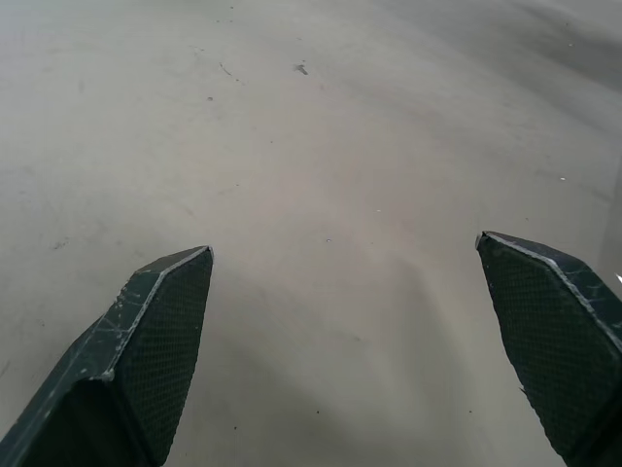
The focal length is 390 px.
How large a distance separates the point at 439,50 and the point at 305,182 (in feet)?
0.493

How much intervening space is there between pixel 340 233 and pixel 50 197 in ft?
0.320

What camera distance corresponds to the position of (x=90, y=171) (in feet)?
0.437

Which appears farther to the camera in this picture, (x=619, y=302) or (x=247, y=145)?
(x=247, y=145)

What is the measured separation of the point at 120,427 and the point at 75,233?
79 mm

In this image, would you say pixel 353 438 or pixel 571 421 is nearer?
pixel 571 421

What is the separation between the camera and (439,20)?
0.259 metres

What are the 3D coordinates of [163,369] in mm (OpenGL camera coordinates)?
(-27, -25, -70)

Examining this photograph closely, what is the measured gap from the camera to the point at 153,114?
15.6cm

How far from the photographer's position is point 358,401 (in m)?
0.103

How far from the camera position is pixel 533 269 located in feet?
0.247

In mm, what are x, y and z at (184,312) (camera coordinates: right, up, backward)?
(-27, -16, -80)

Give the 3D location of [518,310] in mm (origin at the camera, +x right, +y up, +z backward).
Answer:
(44, -16, -81)

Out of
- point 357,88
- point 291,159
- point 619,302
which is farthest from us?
point 357,88

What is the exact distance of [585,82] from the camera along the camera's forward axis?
0.241 meters

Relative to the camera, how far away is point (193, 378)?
94 mm

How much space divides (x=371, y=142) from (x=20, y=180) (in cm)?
13.1

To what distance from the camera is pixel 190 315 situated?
0.277ft

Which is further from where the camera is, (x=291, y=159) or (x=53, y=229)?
(x=291, y=159)

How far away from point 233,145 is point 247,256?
53mm

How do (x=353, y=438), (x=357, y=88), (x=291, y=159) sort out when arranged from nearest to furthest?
1. (x=353, y=438)
2. (x=291, y=159)
3. (x=357, y=88)

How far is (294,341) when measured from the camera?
109 millimetres
